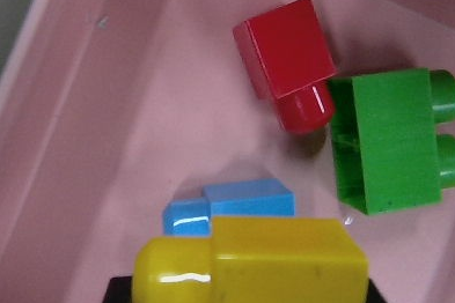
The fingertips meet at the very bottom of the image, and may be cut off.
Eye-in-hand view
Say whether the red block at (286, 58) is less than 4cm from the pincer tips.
no

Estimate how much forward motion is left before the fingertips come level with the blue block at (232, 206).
7.6cm

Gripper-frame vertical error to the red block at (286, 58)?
7.0cm up

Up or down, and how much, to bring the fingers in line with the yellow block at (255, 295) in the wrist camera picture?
1.7cm up

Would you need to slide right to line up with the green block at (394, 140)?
yes

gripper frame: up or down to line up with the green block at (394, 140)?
up

